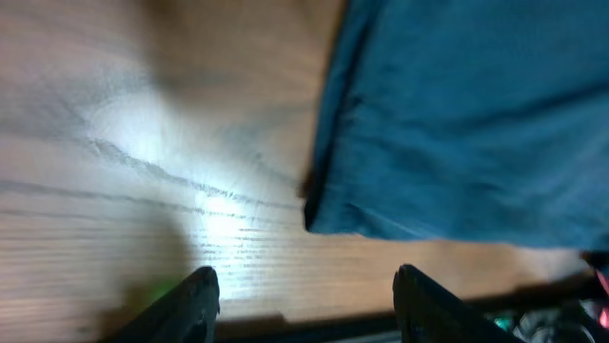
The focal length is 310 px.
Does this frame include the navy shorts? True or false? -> True.
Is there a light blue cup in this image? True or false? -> False.
